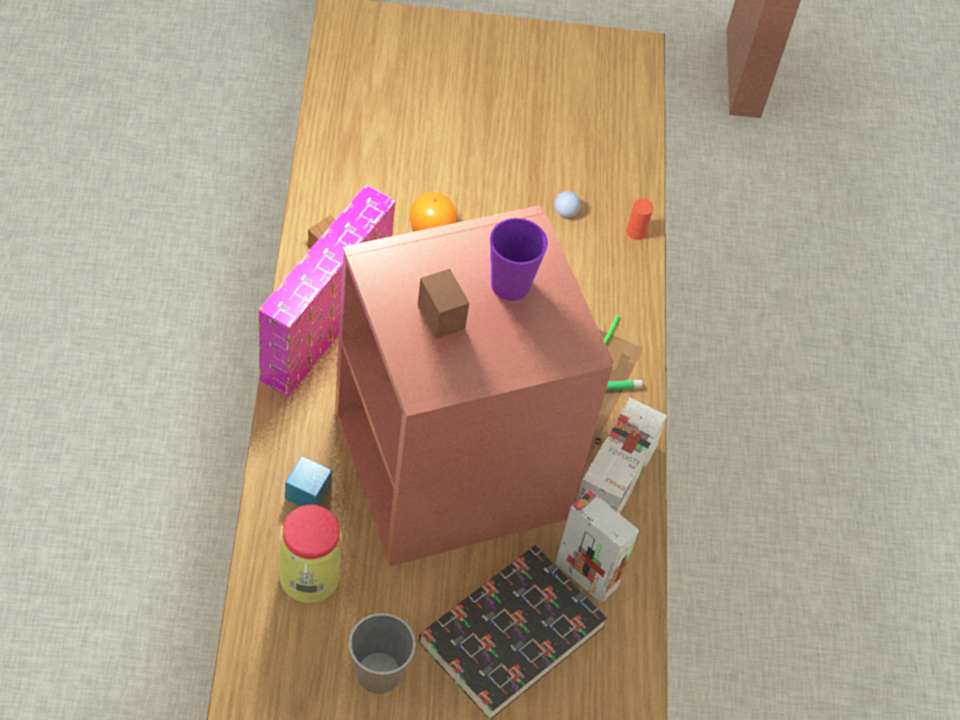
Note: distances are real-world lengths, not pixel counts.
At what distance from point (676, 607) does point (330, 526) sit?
42.82 inches

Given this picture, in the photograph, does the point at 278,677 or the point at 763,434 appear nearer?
the point at 278,677

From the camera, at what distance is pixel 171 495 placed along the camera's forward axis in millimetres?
3303

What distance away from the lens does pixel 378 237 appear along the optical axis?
8.737 ft

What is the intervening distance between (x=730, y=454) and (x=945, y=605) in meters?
0.497

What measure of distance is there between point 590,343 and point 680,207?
1607mm

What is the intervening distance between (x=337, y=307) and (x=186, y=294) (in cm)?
98.8

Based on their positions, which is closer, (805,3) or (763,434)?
(763,434)

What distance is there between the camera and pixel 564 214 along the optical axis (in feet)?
9.443

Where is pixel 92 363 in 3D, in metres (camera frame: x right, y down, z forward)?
(-0.760, 0.007, 3.449)

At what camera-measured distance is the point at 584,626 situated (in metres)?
2.457

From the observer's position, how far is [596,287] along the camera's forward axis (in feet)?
9.273

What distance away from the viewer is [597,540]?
2.405 metres

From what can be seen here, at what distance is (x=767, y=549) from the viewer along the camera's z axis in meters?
3.362

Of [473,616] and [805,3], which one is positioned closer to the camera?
[473,616]

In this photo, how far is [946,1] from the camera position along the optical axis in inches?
167.72

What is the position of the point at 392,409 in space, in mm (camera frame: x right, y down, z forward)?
(-120, 68, 2412)
